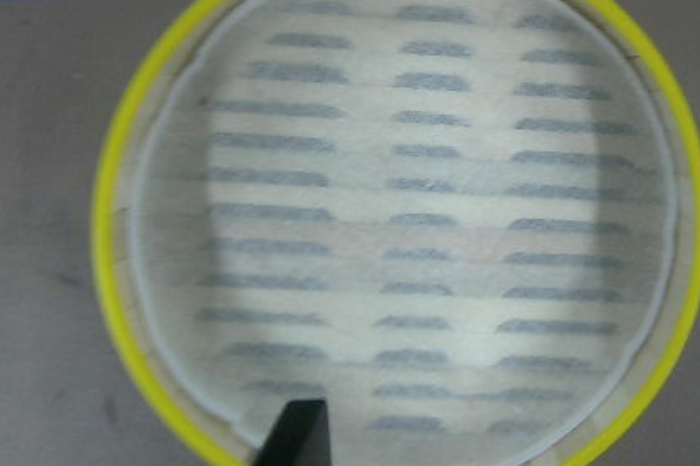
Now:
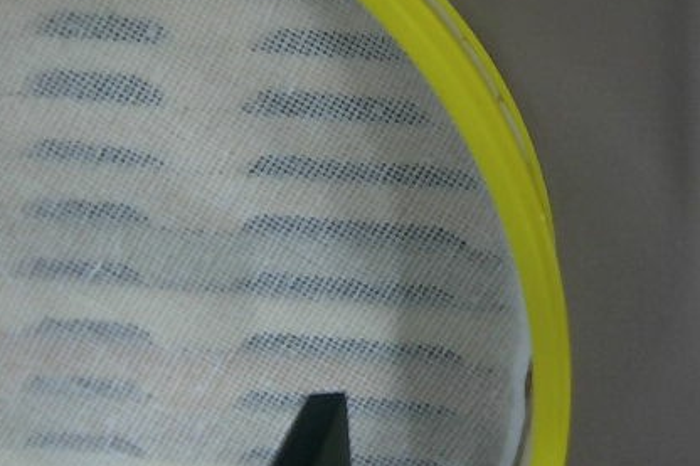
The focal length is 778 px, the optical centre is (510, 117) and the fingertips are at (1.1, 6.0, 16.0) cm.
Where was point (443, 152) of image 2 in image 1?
[623, 114]
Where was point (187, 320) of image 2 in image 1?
[480, 211]
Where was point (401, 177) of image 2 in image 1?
[600, 129]
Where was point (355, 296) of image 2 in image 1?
[574, 195]
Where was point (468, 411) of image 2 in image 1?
[634, 259]
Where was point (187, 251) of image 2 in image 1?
[482, 172]
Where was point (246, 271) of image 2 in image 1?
[514, 183]
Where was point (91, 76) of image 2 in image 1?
[434, 76]
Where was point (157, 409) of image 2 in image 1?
[461, 265]
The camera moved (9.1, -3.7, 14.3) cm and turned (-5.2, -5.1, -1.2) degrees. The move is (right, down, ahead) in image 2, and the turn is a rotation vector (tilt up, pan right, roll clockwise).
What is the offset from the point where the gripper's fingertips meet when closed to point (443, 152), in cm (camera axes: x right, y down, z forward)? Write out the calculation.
Match in image 1: (623, 114)
Lens distortion: small
Corrected for the turn = (623, 114) rotated by (5.2, 5.1, 1.2) degrees = (696, 46)
Shift in x = 696 − 443 = 253 px
Pixels from centre = 696 − 510 = 186 px
Depth = (focal length × move right − pixels from centre × move ahead) ÷ shift = (778 × 9.1 − 186 × 14.3) ÷ 253 = (7079.8 − 2659.8) ÷ 253 = 4420 ÷ 253 = 17.5 cm
Right of the camera = (x − centre x) × depth ÷ focal length = (443 − 510) × 17.5 ÷ 778 = -1.5 cm
Down from the camera = (y − centre y) × depth ÷ focal length = (152 − 117) × 17.5 ÷ 778 = 0.8 cm
Offset = (right, down, depth) − fingertips = (-1.5, 0.8, 17.5) − (1.1, 6.0, 16.0) = (-2.6, -5.2, 1.5) cm
Between the fingers? no
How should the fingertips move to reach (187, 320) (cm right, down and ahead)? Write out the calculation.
Match in image 1: (480, 211)
Lens distortion: small
Corrected for the turn = (480, 211) rotated by (5.2, 5.1, 1.2) degrees = (548, 140)
Shift in x = 548 − 187 = 361 px
Pixels from centre = 548 − 510 = 38 px
Depth = (focal length × move right − pixels from centre × move ahead) ÷ shift = (778 × 9.1 − 38 × 14.3) ÷ 361 = (7079.8 − 543.4) ÷ 361 = 6536.4 ÷ 361 = 18.1 cm
Right of the camera = (x − centre x) × depth ÷ focal length = (187 − 510) × 18.1 ÷ 778 = -7.5 cm
Down from the camera = (y − centre y) × depth ÷ focal length = (320 − 117) × 18.1 ÷ 778 = 4.7 cm
Offset = (right, down, depth) − fingertips = (-7.5, 4.7, 18.1) − (1.1, 6.0, 16.0) = (-8.6, -1.3, 2.1) cm
Between the fingers? no
